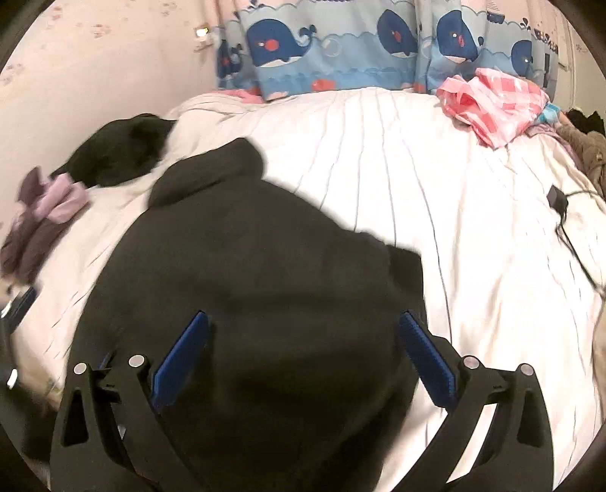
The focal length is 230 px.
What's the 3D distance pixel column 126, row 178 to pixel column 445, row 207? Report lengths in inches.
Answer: Best guess: 31.0 inches.
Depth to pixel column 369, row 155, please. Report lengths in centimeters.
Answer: Roughly 44.5 centimeters.
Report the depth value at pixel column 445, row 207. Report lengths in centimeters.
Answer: It's about 29.8 centimeters away.
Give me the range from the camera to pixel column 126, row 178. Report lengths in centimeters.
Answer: Pixel column 126, row 178 sits about 53.2 centimeters away.
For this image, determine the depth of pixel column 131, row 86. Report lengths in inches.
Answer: 28.8 inches.
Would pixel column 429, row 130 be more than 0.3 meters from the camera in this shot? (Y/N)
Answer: Y.
